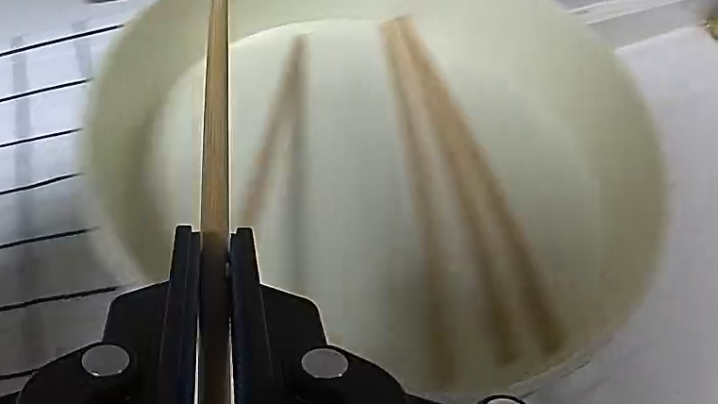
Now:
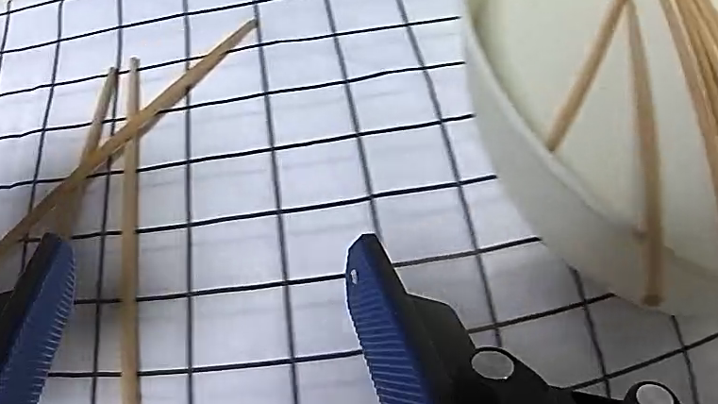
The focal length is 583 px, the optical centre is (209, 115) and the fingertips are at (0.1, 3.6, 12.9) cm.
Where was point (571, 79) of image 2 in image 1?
[242, 177]
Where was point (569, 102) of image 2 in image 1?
[247, 200]
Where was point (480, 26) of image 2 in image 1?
[146, 129]
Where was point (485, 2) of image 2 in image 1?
[156, 102]
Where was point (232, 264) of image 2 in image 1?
out of view
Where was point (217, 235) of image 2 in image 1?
out of view
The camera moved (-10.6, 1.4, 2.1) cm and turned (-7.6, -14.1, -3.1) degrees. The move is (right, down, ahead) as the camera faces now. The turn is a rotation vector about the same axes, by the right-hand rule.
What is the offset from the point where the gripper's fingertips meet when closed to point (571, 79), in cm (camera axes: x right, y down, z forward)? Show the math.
Same point in image 1: (242, 177)
Lens distortion: too large to triangulate
Estimated depth ≈ 27.3 cm
Right of the camera ≈ 19.8 cm
Down from the camera ≈ -2.0 cm
From the fingertips = (right, down, depth) - fingertips = (19.8, -2.0, 27.3) - (0.1, 3.6, 12.9) = (19.7, -5.6, 14.4) cm
Between the fingers? no
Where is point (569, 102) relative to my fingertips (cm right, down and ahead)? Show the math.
Same point in image 1: (247, 200)
Lens distortion: too large to triangulate
Estimated depth ≈ 26.6 cm
Right of the camera ≈ 19.1 cm
Down from the camera ≈ -0.7 cm
From the fingertips = (right, down, depth) - fingertips = (19.1, -0.7, 26.6) - (0.1, 3.6, 12.9) = (19.0, -4.3, 13.7) cm
Between the fingers? no
